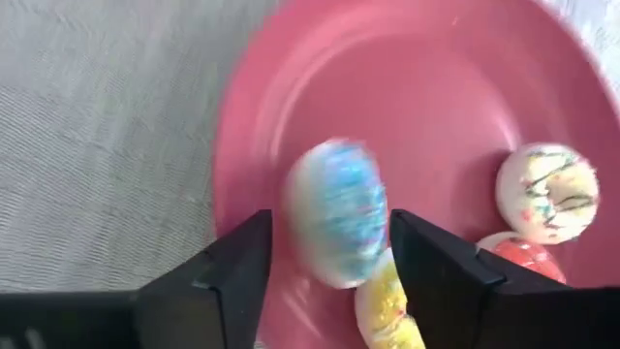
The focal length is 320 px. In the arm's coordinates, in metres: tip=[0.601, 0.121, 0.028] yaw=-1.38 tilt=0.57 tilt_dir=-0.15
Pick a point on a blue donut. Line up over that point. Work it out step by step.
Blue donut: pixel (337, 210)
Going straight down, the gripper lands at: (338, 227)
Error right in the picture ~ -0.003 m
Error up in the picture ~ 0.005 m
Picture right, in the arm's axes = (cos(yaw), sin(yaw)) = (cos(-1.38), sin(-1.38)) = (0.190, -0.982)
Picture up, in the arm's axes = (-sin(yaw), cos(yaw)) = (0.982, 0.190)
Move = error right * picture right + error up * picture up = -0.003 * (0.190, -0.982) + 0.005 * (0.982, 0.190) = (0.004, 0.004) m
Goal = tip + move = (0.601, 0.121) + (0.004, 0.004) = (0.605, 0.125) m
Length of the move = sqrt(0.004**2 + 0.004**2) = 0.006 m
Lined up before moving (within 0.02 m)? 0.006 < 0.02, so yes
